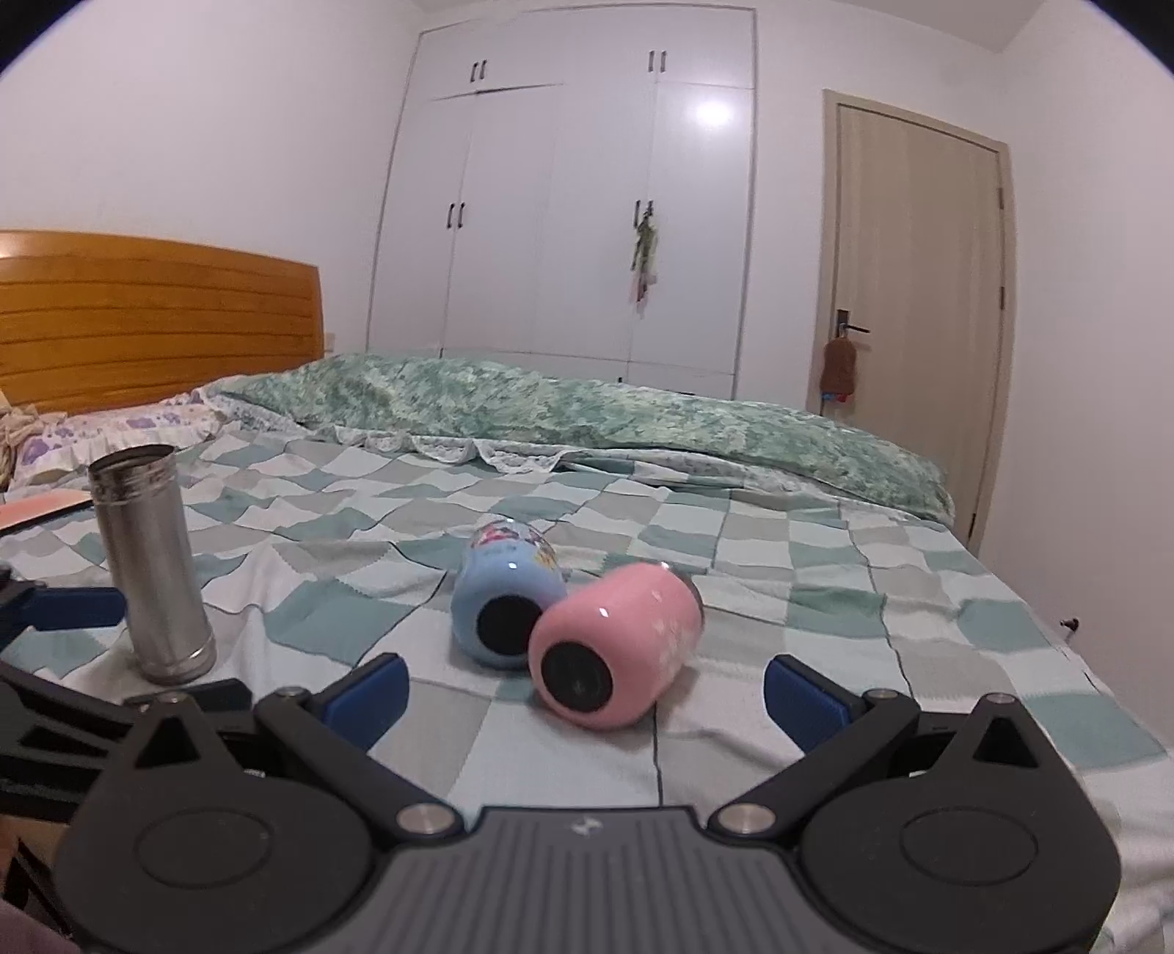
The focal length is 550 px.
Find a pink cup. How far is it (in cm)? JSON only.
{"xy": [609, 647], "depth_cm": 28.6}
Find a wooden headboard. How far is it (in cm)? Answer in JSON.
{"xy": [193, 319], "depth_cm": 129.3}
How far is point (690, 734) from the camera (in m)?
0.298
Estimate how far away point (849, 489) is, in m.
0.940
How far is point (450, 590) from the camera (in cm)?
46.9
